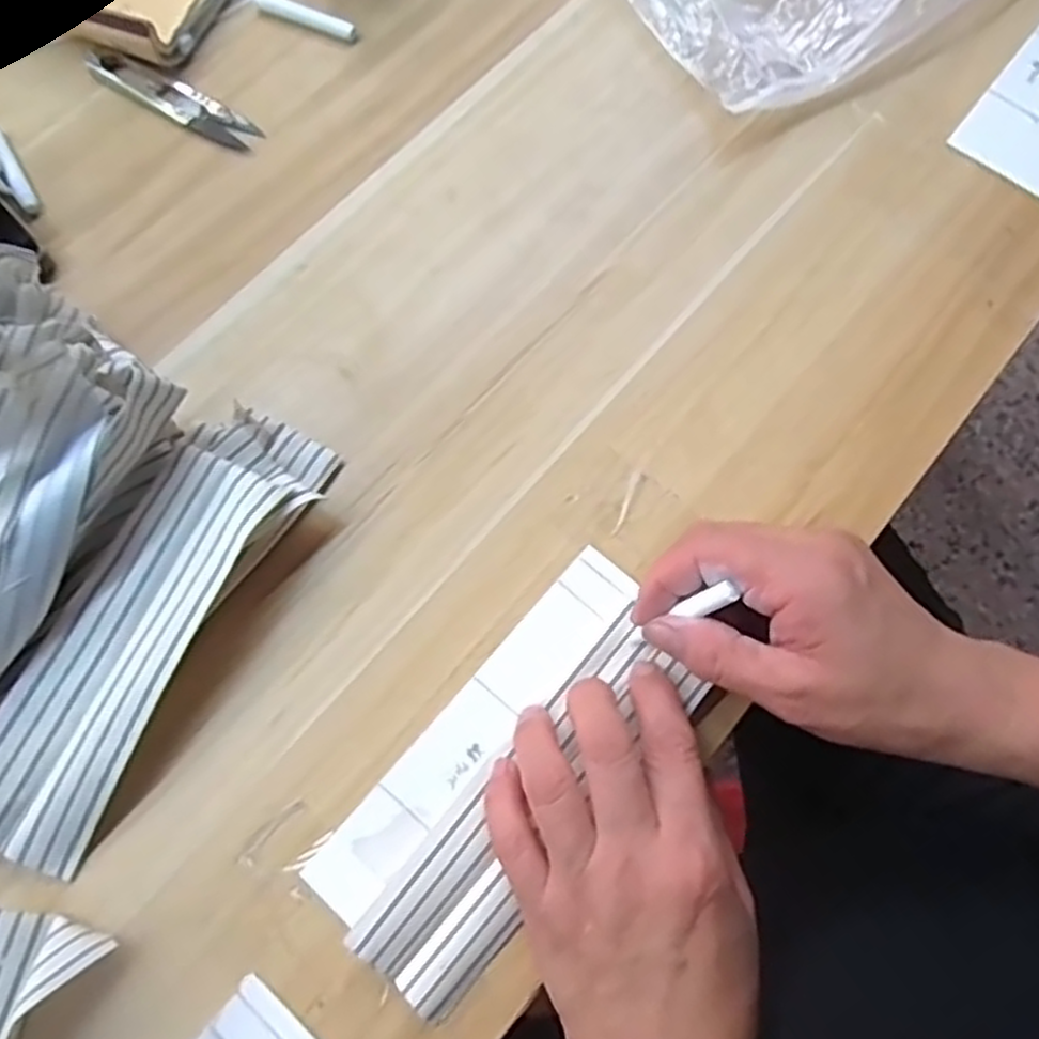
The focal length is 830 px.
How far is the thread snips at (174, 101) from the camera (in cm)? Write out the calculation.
Opposite edges: (86, 56), (247, 144)
Actual span: about 9.5 cm
Span in pixels = sqrt((247 - 86)^2 + (144 - 56)^2) = 183 px
Depth = focal length * actual span / span in pixels = 830 * 9.5 / 183 = 43.1 cm
